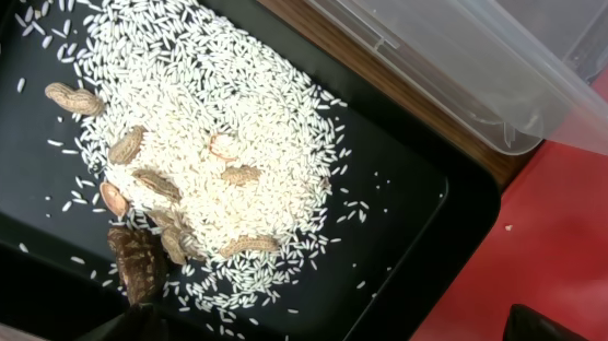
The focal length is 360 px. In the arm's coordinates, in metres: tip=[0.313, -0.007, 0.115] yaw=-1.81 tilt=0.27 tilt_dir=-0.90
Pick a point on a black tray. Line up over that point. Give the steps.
Black tray: pixel (350, 329)
Where the gripper would land: (299, 205)
Gap right in the picture ≈ 0.034 m
Gap up in the picture ≈ -0.090 m
Picture right, in the arm's axes = (cos(yaw), sin(yaw)) = (cos(-1.81), sin(-1.81)) = (-0.237, -0.972)
Picture up, in the arm's axes = (-sin(yaw), cos(yaw)) = (0.972, -0.237)
Move = gap right × picture right + gap up × picture up = 0.034 × (-0.237, -0.972) + (-0.090) × (0.972, -0.237) = (-0.096, -0.012) m
New position = tip + move = (0.313, -0.007) + (-0.096, -0.012) = (0.217, -0.019) m
Distance to move = √((-0.096)² + (-0.012)²) = 0.097 m
Lined up to begin with (within 0.02 m)? 0.097 ≥ 0.02, so no
